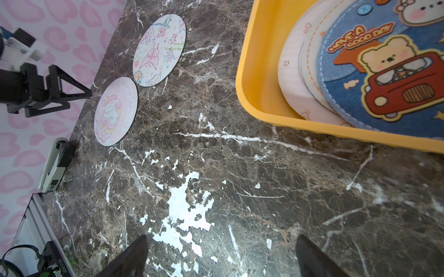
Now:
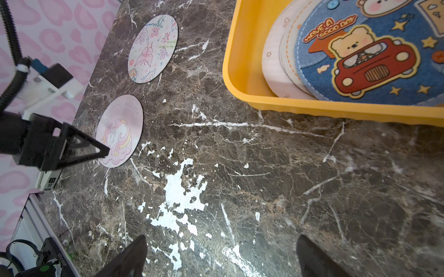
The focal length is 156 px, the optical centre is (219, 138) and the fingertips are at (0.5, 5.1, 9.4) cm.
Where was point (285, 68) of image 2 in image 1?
[306, 80]
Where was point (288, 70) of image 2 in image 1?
[309, 83]
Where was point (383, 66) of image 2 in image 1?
[426, 85]
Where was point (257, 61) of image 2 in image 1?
[273, 70]
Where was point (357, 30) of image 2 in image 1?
[394, 41]
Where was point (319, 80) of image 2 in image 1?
[345, 97]
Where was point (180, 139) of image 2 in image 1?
[186, 150]
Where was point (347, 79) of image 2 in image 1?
[380, 98]
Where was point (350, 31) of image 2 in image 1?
[385, 42]
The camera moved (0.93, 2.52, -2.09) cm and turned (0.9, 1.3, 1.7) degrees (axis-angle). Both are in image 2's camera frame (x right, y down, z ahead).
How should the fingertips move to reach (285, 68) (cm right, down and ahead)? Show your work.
In image 1: (306, 80)
Lens distortion: small
Corrected for the turn = (306, 80) rotated by (-0.9, -1.3, -1.7) degrees = (299, 81)
Shift in x = 299 − 285 = 14 px
Pixels from centre = 299 − 219 = 80 px
Depth = (focal length × move right − pixels from centre × move ahead) / shift = (156 × 0.93 − 80 × (-2.09)) / 14 = (145.08 − (-167.2)) / 14 = 312.28 / 14 = 22.3 cm
Right of the camera ≈ 9.5 cm
Down from the camera ≈ -9.4 cm
From the fingertips = (right, down, depth) − fingertips = (9.5, -9.4, 22.3) − (0.5, 5.1, 9.4) = (9.0, -14.5, 12.9) cm
If I closed now, would that point be between the fingertips? no
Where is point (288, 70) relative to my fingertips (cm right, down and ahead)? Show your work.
In image 1: (309, 83)
Lens distortion: small
Corrected for the turn = (309, 83) rotated by (-0.9, -1.3, -1.7) degrees = (302, 84)
Shift in x = 302 − 288 = 14 px
Pixels from centre = 302 − 219 = 83 px
Depth = (focal length × move right − pixels from centre × move ahead) / shift = (156 × 0.93 − 83 × (-2.09)) / 14 = (145.08 − (-173.47)) / 14 = 318.55 / 14 = 22.8 cm
Right of the camera ≈ 10.1 cm
Down from the camera ≈ -9.3 cm
From the fingertips = (right, down, depth) − fingertips = (10.1, -9.3, 22.8) − (0.5, 5.1, 9.4) = (9.6, -14.4, 13.4) cm
If I closed now, would that point be between the fingertips? no
